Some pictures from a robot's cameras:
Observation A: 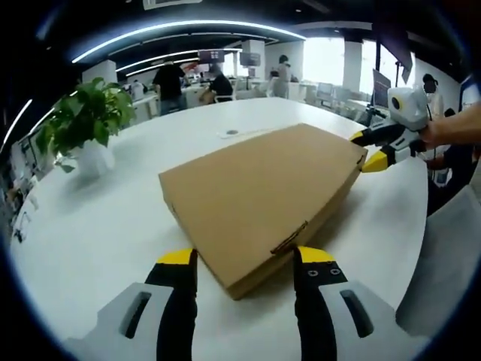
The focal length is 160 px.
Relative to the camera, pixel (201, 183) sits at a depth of 150 mm.
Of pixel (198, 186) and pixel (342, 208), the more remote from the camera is pixel (342, 208).
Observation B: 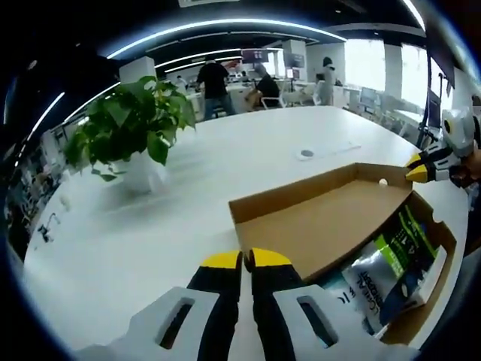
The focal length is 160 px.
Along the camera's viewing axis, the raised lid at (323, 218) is 200 mm out.
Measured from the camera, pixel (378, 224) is 143 mm away.
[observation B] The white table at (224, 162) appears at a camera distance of 459 mm.
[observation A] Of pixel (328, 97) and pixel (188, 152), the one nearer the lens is pixel (188, 152).
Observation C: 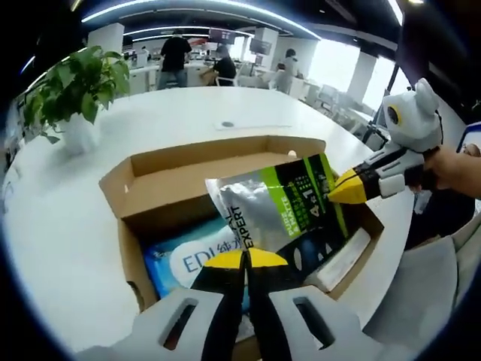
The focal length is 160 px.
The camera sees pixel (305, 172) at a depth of 176 mm.
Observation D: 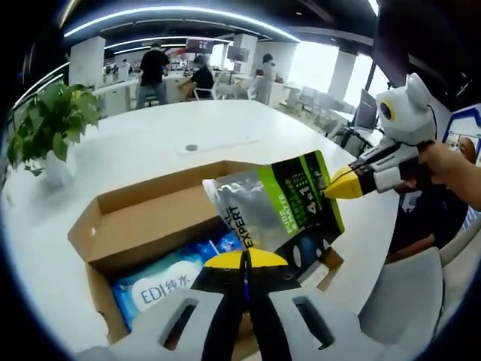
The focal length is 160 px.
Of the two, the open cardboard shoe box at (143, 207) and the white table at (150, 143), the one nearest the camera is the open cardboard shoe box.
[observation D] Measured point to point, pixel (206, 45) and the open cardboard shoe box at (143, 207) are 3484 mm apart.
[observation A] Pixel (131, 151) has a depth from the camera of 458 mm.
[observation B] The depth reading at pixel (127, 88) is 207 mm.
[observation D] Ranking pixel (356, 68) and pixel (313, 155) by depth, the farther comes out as pixel (356, 68).
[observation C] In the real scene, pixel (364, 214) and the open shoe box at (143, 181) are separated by 340 mm, point to point.
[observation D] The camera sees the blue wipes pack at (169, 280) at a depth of 153 mm.
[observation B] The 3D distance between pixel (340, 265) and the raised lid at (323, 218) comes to 74 mm.
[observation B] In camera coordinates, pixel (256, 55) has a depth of 2508 mm.
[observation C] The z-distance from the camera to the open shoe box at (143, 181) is 208 mm.
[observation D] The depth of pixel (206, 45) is 2293 mm.
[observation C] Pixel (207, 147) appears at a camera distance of 292 mm.
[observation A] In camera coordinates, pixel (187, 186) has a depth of 149 mm.
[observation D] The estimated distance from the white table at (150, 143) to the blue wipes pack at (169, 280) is 451 mm.
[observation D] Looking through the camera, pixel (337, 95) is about 3604 mm away.
